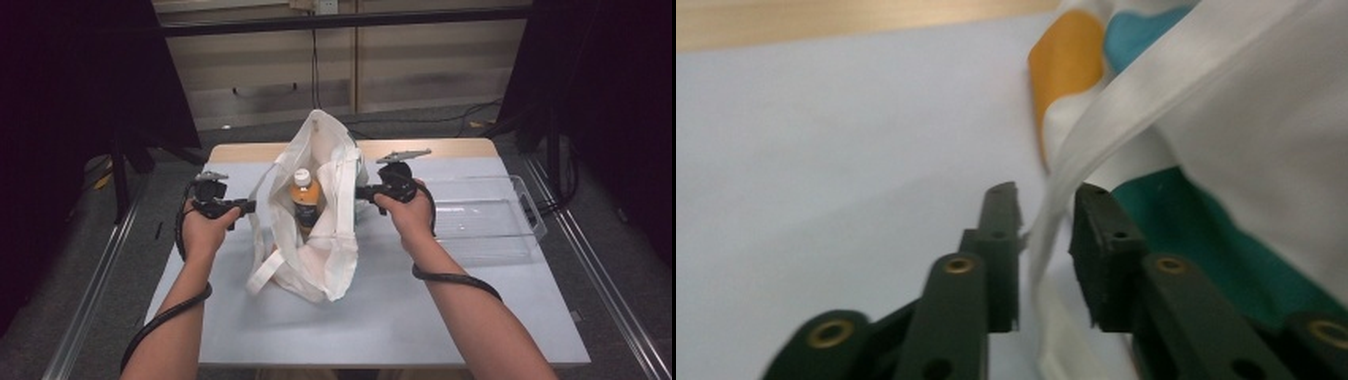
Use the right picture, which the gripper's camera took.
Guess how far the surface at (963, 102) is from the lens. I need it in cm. 23.0 centimeters
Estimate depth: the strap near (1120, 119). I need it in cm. 8.8 centimeters
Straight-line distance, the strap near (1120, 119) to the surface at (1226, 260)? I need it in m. 0.086 meters
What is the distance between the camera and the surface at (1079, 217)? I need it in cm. 9.6 centimeters
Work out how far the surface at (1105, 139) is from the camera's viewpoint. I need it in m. 0.089 meters
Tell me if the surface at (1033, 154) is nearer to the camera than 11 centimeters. no
